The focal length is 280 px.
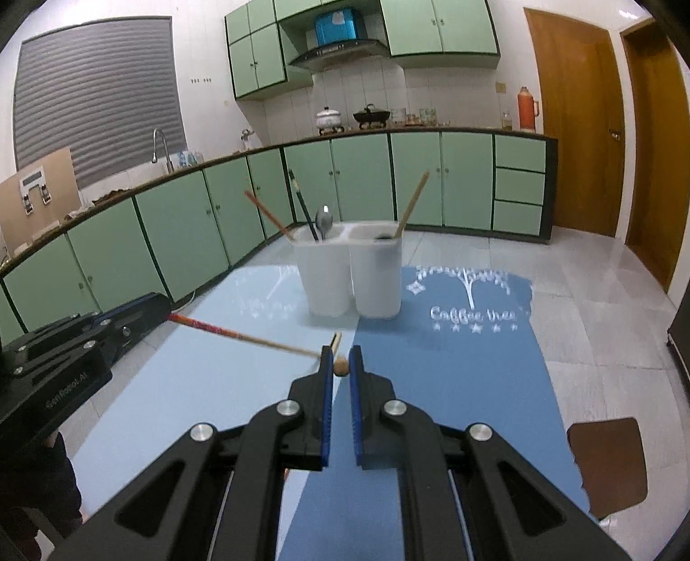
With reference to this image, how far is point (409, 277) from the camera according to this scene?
48.5 cm

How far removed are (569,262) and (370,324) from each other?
5.775ft

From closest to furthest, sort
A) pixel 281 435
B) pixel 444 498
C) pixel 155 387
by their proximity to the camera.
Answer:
pixel 444 498 < pixel 281 435 < pixel 155 387

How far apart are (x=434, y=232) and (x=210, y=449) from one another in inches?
81.74

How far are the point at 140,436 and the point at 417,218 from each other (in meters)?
2.04

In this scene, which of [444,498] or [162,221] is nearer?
[444,498]

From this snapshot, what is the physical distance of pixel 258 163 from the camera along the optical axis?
6.317 ft

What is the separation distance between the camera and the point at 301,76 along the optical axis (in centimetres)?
200.2

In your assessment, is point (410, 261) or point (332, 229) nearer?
point (332, 229)

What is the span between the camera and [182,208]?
1.39m

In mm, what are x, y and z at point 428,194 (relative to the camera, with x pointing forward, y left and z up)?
(1854, -601, 615)

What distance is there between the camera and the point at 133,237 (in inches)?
45.03

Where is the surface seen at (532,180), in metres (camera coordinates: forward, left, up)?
(1.447, -1.253, 0.675)

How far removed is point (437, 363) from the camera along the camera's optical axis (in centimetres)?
30.9

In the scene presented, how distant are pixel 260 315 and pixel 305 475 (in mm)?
282

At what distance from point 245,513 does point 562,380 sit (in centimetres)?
111.9

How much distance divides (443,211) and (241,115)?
2110mm

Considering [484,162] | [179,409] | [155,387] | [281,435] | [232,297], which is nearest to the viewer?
[281,435]

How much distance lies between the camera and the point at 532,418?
0.701 ft

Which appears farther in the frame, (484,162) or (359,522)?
(484,162)

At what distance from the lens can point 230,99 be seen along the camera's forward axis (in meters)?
2.08

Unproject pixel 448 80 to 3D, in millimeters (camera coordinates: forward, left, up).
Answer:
(1727, -863, 1663)

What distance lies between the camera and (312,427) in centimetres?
7.5
